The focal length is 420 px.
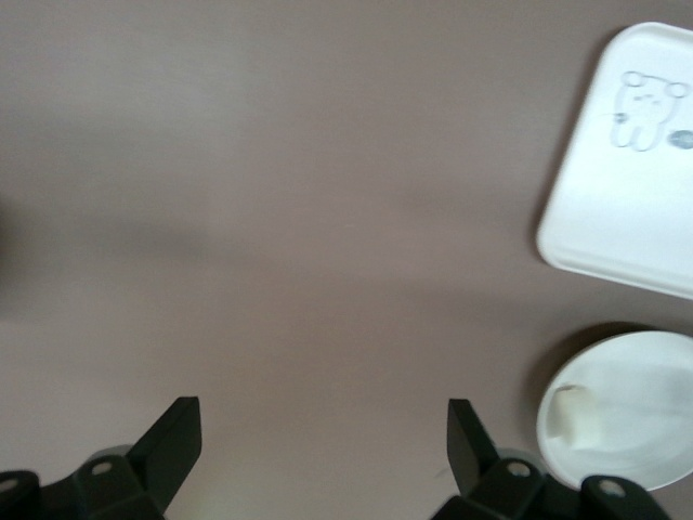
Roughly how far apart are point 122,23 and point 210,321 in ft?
0.947

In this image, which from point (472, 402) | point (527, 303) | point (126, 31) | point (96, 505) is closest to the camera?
point (96, 505)

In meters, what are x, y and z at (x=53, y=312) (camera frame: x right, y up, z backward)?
(-0.316, -0.051, -0.443)

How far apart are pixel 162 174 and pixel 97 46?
0.122 metres

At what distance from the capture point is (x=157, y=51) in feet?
1.227

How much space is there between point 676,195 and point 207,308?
48.1 cm

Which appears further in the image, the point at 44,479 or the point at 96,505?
the point at 44,479

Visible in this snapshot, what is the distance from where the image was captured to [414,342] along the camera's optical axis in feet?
1.471

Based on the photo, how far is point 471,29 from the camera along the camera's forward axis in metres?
0.367

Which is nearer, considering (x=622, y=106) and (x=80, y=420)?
(x=622, y=106)

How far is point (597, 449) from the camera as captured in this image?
1.552ft

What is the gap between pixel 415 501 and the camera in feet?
1.653

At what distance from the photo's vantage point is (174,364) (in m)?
0.458

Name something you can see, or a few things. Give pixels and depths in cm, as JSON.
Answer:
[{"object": "plate", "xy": [649, 412], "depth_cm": 46.2}]

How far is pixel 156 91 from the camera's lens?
0.383 m

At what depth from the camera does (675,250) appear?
1.369ft

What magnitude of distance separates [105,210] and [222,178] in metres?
0.123

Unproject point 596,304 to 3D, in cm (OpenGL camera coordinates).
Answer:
(25.7, -4.2, -43.5)
